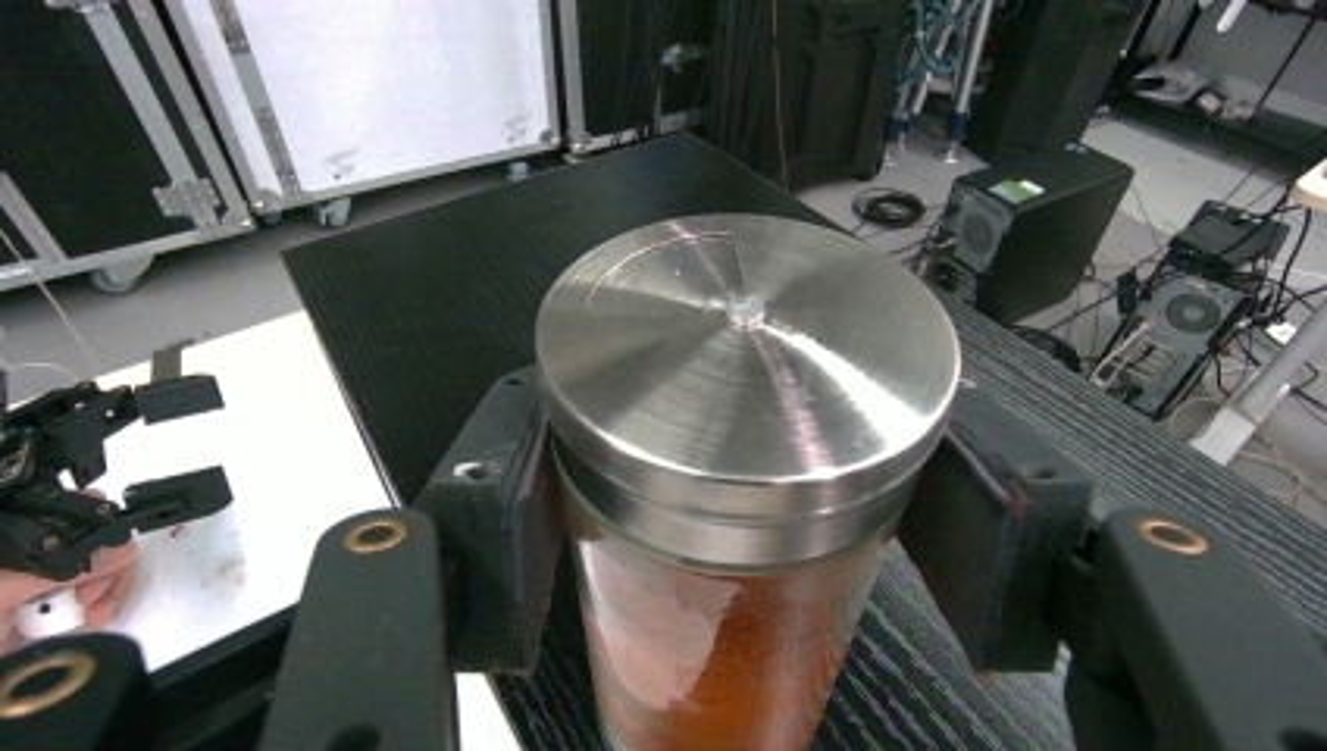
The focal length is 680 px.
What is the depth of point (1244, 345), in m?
1.57
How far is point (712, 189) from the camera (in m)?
0.30
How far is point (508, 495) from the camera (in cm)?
7.0
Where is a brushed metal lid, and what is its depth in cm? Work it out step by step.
Pixel: (749, 348)
Edges: (543, 391), (952, 391)
Apparent span = 952 - 543 = 409 px
Physical span ≈ 3.8 cm
Depth = focal length · physical span / apparent span = 680 · 3.8 / 409 = 6.3 cm
